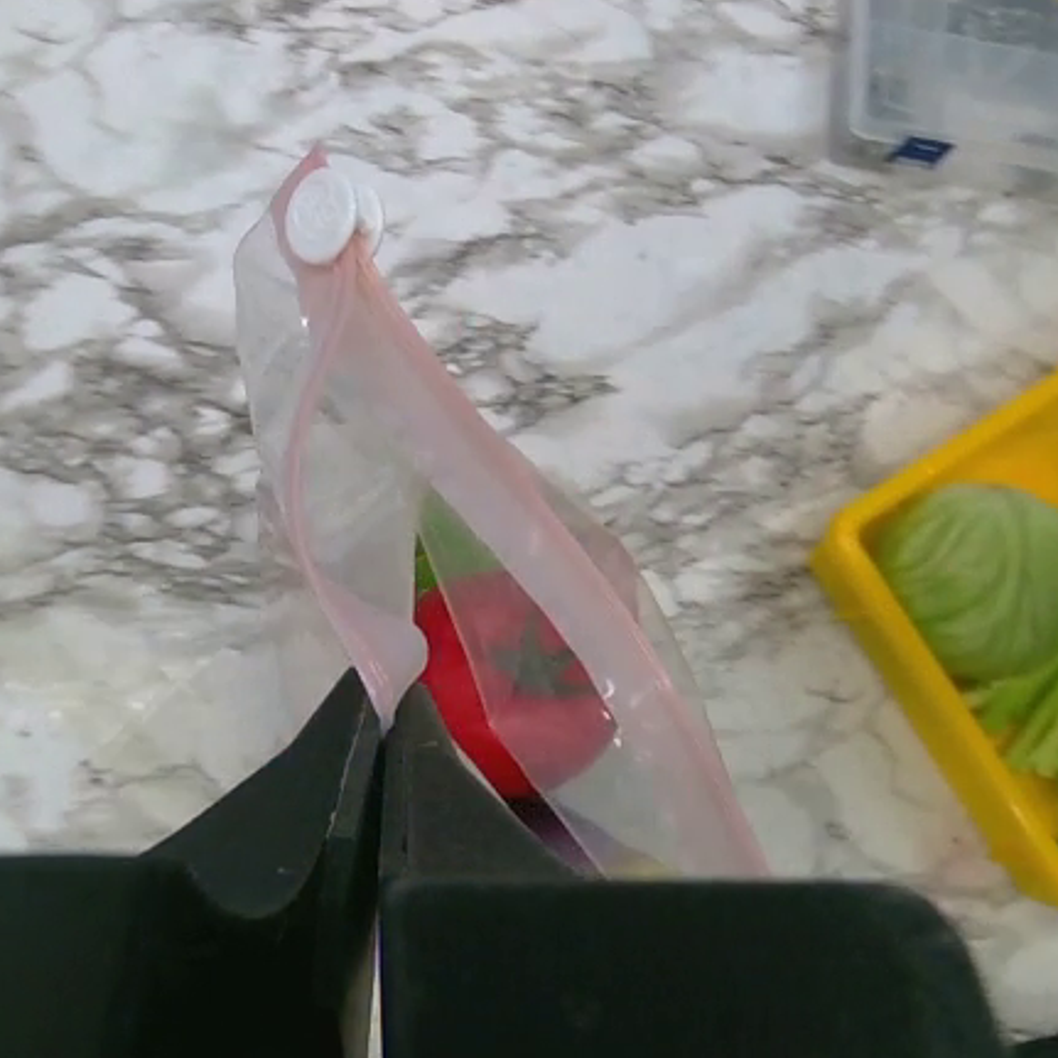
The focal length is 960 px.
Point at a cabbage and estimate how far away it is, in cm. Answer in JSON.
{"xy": [983, 560], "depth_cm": 44.2}
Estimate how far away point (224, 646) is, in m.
0.484
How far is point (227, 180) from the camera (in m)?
0.523
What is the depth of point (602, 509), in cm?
51.6
